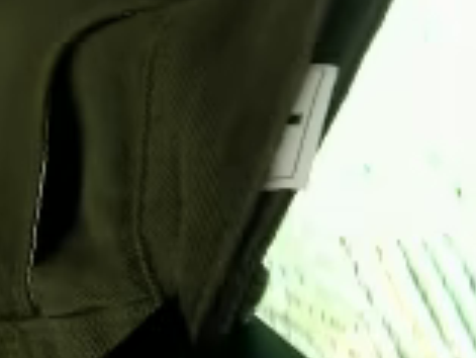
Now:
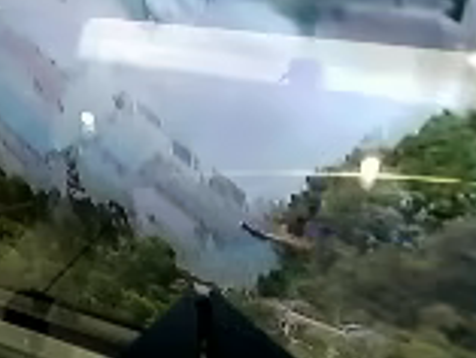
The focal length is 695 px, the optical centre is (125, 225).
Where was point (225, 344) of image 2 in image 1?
on the gripper
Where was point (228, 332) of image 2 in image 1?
on the gripper
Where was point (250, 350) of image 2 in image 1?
on the gripper
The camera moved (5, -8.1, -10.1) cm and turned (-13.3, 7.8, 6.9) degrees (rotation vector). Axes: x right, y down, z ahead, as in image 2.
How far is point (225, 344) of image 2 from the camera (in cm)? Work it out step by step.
In image 1: it moves with the camera, so can't triangulate
Depth ≈ 13.3 cm
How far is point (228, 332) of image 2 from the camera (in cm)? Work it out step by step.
In image 1: it moves with the camera, so can't triangulate
Depth ≈ 13.9 cm
